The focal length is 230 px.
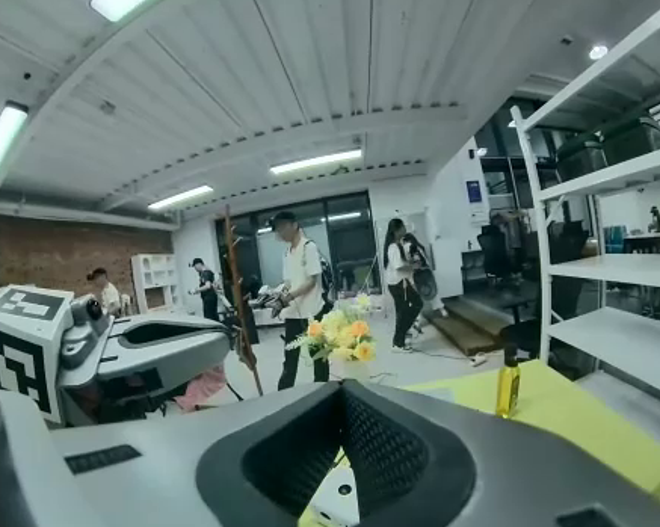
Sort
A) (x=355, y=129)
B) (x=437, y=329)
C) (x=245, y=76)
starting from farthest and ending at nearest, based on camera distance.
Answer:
(x=437, y=329), (x=355, y=129), (x=245, y=76)

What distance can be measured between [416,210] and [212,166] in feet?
11.66

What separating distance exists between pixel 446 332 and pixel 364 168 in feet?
10.56

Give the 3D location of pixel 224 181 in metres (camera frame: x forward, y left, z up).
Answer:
(3.819, 1.901, 1.463)

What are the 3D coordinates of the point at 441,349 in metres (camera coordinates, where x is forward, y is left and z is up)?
(2.395, -1.299, -1.007)

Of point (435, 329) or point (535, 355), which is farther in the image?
point (435, 329)

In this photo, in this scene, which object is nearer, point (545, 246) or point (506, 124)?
point (545, 246)

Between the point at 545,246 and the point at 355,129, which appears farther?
the point at 355,129

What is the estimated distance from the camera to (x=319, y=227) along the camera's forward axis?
4.65 m

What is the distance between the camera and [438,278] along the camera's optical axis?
3.77 meters

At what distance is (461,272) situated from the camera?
373.1cm

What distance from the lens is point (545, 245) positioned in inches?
38.77

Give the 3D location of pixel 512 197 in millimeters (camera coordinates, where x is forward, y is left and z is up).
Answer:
(4121, -4029, 1509)

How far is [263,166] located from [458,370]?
3854mm

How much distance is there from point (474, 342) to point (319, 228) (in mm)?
3451

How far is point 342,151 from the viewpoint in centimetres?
268.0

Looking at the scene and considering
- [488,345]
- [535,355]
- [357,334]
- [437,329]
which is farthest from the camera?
[437,329]

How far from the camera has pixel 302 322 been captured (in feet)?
6.14

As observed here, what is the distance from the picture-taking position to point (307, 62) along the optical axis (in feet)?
5.14

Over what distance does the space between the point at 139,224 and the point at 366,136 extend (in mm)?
4332

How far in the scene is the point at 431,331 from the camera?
298.1cm

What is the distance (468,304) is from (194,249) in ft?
17.90

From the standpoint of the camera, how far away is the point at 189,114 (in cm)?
189.4
